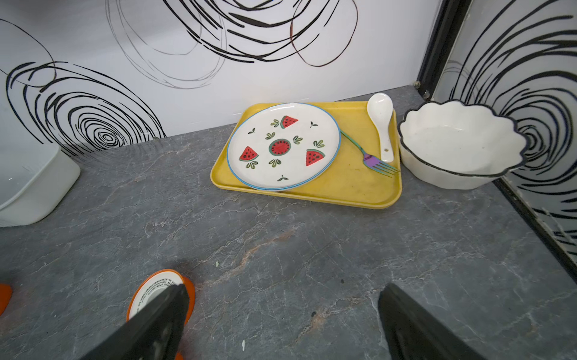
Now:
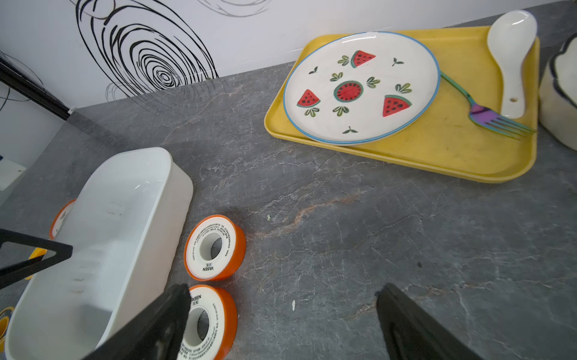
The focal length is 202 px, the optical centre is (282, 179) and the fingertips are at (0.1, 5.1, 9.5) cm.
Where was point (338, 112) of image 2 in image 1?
[273, 163]
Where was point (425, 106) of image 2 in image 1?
[333, 156]
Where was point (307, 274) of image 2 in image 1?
[254, 311]
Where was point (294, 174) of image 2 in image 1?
[239, 220]
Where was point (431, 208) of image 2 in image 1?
[346, 233]
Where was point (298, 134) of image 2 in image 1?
[240, 184]
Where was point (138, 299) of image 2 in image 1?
out of view
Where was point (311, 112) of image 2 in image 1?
[251, 164]
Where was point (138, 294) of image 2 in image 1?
out of view
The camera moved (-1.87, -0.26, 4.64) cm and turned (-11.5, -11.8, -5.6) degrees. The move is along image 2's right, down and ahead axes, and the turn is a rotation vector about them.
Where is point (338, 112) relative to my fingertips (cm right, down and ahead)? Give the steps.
Same point in image 1: (273, 163)
Lens distortion: small
Corrected for the turn = (273, 163) rotated by (11.5, 11.8, 5.6) degrees = (319, 122)
Shift in x = 319 − 338 = -19 px
Pixels from centre = 319 − 282 = 37 px
Depth = (focal length × move right − pixels from centre × move ahead) ÷ shift = (202 × (-1.87) − 37 × 4.64) ÷ (-19) = (-377.74 − 171.68) ÷ (-19) = -549.42 ÷ (-19) = 28.9 cm
Right of the camera ≈ 8.0 cm
Down from the camera ≈ -9.0 cm
Offset = (right, down, depth) − fingertips = (8.0, -9.0, 28.9) − (0.1, 5.1, 9.5) = (7.9, -14.1, 19.4) cm
Between the fingers? no
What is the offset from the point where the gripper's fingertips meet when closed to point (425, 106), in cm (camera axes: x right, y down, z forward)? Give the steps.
Same point in image 1: (333, 156)
Lens distortion: small
Corrected for the turn = (333, 156) rotated by (11.5, 11.8, 5.6) degrees = (388, 118)
Shift in x = 388 − 425 = -37 px
Pixels from centre = 388 − 282 = 106 px
Depth = (focal length × move right − pixels from centre × move ahead) ÷ shift = (202 × (-1.87) − 106 × 4.64) ÷ (-37) = (-377.74 − 491.84) ÷ (-37) = -869.58 ÷ (-37) = 23.5 cm
Right of the camera ≈ 16.7 cm
Down from the camera ≈ -7.9 cm
Offset = (right, down, depth) − fingertips = (16.7, -7.9, 23.5) − (0.1, 5.1, 9.5) = (16.6, -13.0, 14.0) cm
Between the fingers? no
